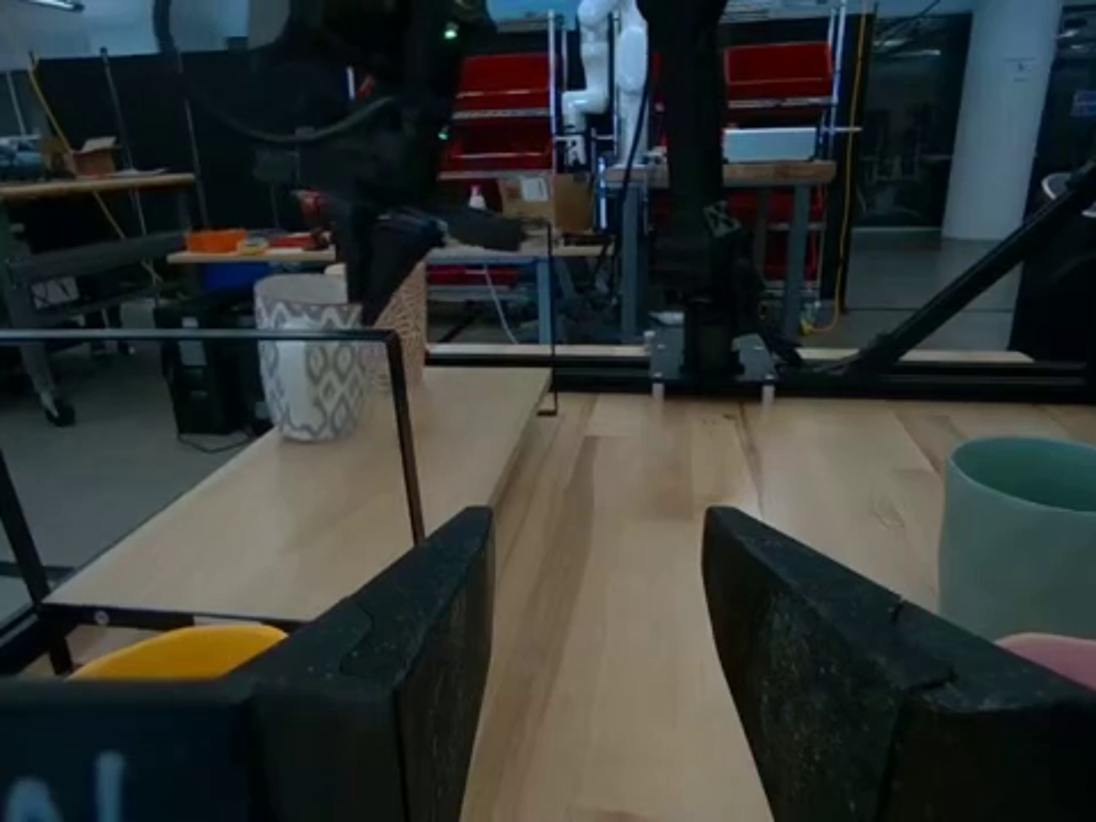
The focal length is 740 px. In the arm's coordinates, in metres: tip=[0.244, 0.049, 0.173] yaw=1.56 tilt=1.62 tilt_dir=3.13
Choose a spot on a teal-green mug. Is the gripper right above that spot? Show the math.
Teal-green mug: at (1058, 512)
Where the gripper would land: below the picture
Error right in the picture ≈ 0.197 m
Error up in the picture ≈ 0.179 m
Picture right, in the arm's axes = (cos(yaw), sin(yaw)) = (cos(1.56), sin(1.56)) = (0.011, 1.000)
Picture up, in the arm's axes = (-sin(yaw), cos(yaw)) = (-1.000, 0.011)
Move = error right * picture right + error up * picture up = 0.197 * (0.011, 1.000) + 0.179 * (-1.000, 0.011) = (-0.177, 0.199) m
Target = tip + move = (0.244, 0.049) + (-0.177, 0.199) = (0.067, 0.248) m
Length of the move = sqrt((-0.177)^2 + 0.199^2) = 0.266 m
Lined up (within 0.02 m)? 0.266 >= 0.02, so no
